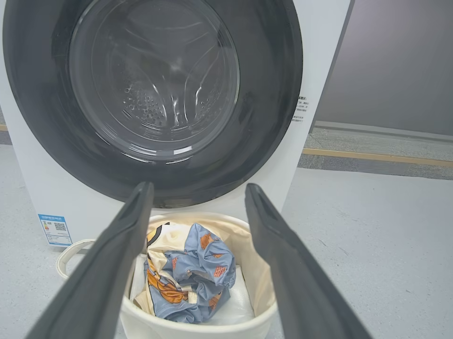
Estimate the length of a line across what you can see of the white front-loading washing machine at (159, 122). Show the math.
Real size ≈ 60.1 cm
Edge pixels: (6, 122), (311, 122)
Size in the image = 311 - 6 = 305 px
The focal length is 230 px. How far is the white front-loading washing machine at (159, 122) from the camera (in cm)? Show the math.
Distance = focal length * real size / size in the image = 230 * 60.1 / 305 = 45.3 cm
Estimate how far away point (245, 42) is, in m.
0.36
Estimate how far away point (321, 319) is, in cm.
5.5
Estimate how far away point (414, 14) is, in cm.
117.9
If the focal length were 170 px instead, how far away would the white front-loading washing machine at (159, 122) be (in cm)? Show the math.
Distance = focal length * real size / size in the image = 170 * 60.1 / 305 = 33.5 cm
